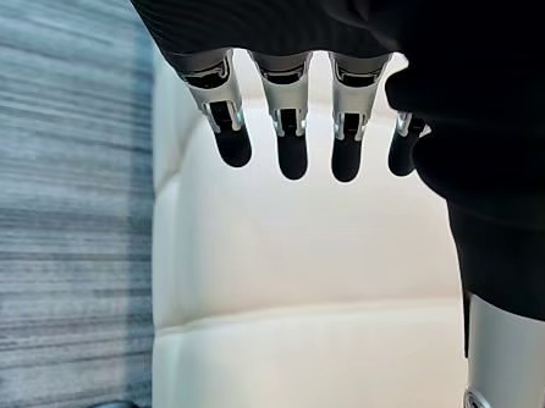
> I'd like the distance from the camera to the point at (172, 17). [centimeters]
8.6 centimeters
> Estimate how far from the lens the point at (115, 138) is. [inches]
26.8 inches
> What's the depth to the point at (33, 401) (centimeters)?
51.0 centimeters
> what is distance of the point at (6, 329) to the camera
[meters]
0.526 meters
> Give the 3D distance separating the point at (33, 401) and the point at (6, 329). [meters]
0.101 meters
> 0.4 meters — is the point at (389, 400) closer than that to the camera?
yes
